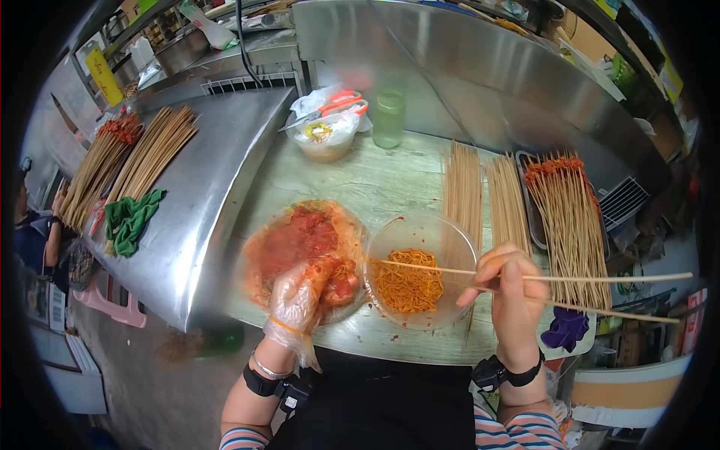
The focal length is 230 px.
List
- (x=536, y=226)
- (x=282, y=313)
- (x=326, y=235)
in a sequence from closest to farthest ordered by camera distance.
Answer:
(x=282, y=313) < (x=326, y=235) < (x=536, y=226)

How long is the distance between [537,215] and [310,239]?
0.562 m

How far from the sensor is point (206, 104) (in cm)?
47.9

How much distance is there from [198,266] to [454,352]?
0.482 metres

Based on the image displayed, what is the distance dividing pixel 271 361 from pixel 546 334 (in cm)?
53.2

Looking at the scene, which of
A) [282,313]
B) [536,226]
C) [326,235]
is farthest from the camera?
[536,226]

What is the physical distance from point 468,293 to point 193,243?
416 mm

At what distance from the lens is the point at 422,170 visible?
20.67 inches

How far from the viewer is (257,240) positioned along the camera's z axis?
0.379 metres

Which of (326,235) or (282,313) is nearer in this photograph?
(282,313)

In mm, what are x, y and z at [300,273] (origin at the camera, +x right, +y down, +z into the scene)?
(-76, 54, 261)

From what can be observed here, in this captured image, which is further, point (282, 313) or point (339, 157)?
point (339, 157)

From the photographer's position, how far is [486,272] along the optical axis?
176 millimetres

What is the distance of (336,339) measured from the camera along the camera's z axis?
1.230ft

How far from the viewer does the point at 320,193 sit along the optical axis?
493 mm

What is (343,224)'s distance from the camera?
0.393 meters

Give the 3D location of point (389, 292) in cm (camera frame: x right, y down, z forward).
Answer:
(4.2, 10.8, 37.2)

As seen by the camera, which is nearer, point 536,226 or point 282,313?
point 282,313

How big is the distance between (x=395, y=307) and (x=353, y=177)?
29.6cm

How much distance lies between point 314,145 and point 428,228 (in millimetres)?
304

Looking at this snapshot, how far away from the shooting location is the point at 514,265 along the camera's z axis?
0.517ft

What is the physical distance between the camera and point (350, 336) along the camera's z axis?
37.9 centimetres

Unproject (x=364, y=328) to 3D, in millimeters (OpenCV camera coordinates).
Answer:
(1, 180, 386)
